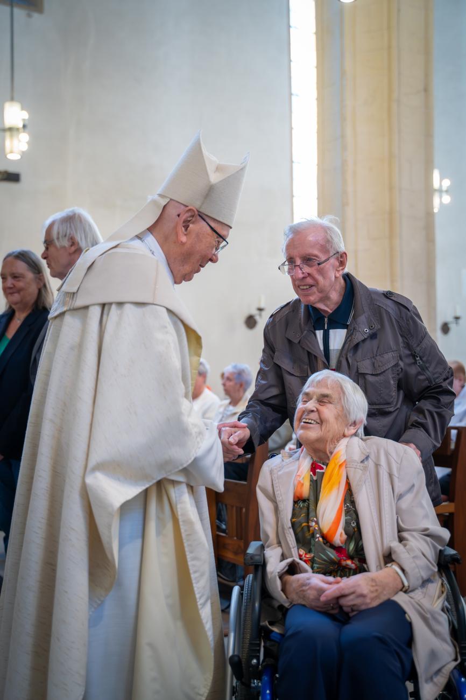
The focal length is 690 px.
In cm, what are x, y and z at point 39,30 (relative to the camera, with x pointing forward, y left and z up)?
(807, 225, 372)

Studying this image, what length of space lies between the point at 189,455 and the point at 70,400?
39cm

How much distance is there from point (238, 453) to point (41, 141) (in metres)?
6.59

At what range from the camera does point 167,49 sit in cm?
905

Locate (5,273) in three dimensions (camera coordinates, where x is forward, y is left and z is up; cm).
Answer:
(363, 119, 40)

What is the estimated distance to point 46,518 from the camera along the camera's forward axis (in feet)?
6.62

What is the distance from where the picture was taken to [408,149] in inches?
310

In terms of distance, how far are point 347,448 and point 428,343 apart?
0.70 m

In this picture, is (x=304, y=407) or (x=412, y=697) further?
(x=304, y=407)

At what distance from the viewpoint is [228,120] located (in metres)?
9.61

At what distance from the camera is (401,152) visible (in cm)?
783

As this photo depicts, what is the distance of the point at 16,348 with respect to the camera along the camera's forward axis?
11.6ft

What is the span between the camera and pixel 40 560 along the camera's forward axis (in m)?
2.01

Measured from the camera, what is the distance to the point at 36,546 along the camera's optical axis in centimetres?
200

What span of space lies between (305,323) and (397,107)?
5737 mm

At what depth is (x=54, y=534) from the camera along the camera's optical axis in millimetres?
2031

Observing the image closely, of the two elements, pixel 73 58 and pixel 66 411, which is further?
pixel 73 58

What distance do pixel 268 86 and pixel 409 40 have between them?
8.42 ft

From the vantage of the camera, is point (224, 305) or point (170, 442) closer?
point (170, 442)

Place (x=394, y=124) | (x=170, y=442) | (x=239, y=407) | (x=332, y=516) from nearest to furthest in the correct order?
(x=170, y=442)
(x=332, y=516)
(x=239, y=407)
(x=394, y=124)

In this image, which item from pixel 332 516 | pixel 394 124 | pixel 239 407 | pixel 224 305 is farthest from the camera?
pixel 224 305

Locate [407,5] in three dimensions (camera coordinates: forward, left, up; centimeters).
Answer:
(784, -197, 390)

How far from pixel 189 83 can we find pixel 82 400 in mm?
8190
